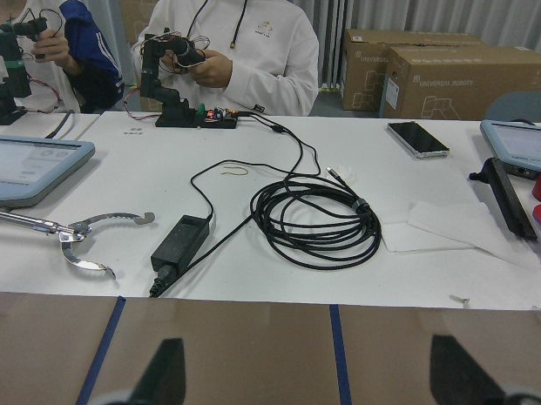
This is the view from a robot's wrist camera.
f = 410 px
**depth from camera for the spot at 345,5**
114.2 in.

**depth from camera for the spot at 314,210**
28.2 in.

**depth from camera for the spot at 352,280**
23.2 in.

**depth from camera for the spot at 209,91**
48.1 in.

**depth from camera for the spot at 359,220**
26.5 in.

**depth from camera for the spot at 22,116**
40.8 in.

